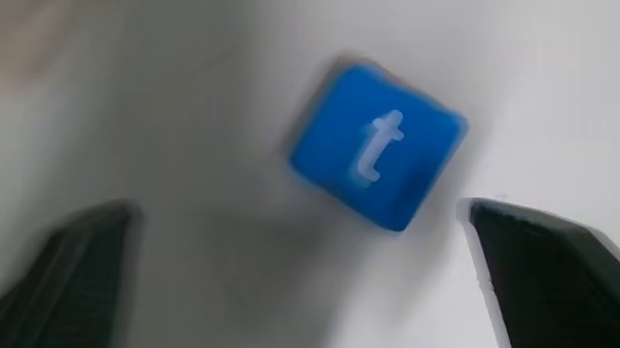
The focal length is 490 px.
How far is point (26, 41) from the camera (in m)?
0.14
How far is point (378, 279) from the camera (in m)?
0.13
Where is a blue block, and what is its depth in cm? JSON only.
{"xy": [377, 143], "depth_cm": 12.1}
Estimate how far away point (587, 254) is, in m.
0.07
